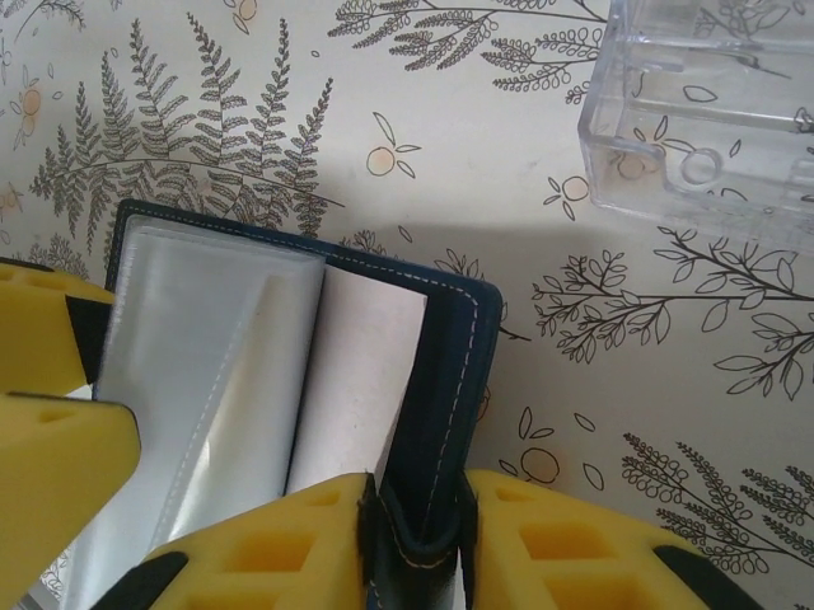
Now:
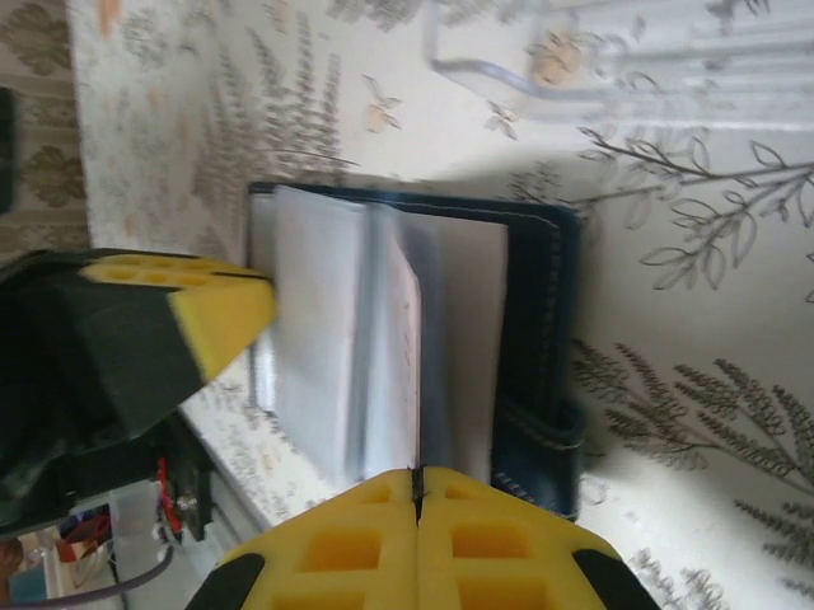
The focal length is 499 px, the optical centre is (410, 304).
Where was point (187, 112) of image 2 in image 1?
[45, 86]
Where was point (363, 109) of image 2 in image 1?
[361, 146]
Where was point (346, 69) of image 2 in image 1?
[343, 97]
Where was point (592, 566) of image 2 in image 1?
on the gripper
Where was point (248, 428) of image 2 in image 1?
hidden
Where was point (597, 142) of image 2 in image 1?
[675, 243]
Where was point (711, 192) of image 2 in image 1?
[795, 310]
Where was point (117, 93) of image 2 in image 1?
out of view
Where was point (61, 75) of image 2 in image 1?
out of view
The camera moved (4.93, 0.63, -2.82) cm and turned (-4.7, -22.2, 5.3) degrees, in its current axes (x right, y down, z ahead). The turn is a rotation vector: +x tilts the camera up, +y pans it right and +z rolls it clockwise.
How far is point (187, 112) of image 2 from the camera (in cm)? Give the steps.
Match in image 1: (45, 86)
Lens distortion: small
Without the rotation = (45, 86) rotated by (4.7, 22.2, -5.3) degrees = (262, 101)
Parallax in x = 262 − 187 = 75 px
Pixels from centre = 262 − 410 = -148 px
Depth = (focal length × move right − pixels from centre × move ahead) ÷ parallax = (499 × 4.93 − (-148) × (-2.82)) ÷ 75 = (2460.07 − 417.36) ÷ 75 = 2042.71 ÷ 75 = 27.2 cm
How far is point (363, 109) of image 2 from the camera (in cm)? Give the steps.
Match in image 1: (361, 146)
Lens distortion: small
Without the rotation = (361, 146) rotated by (4.7, 22.2, -5.3) degrees = (542, 89)
Parallax in x = 542 − 363 = 179 px
Pixels from centre = 542 − 410 = 132 px
Depth = (focal length × move right − pixels from centre × move ahead) ÷ parallax = (499 × 4.93 − 132 × (-2.82)) ÷ 179 = (2460.07 − (-372.24)) ÷ 179 = 2832.31 ÷ 179 = 15.8 cm
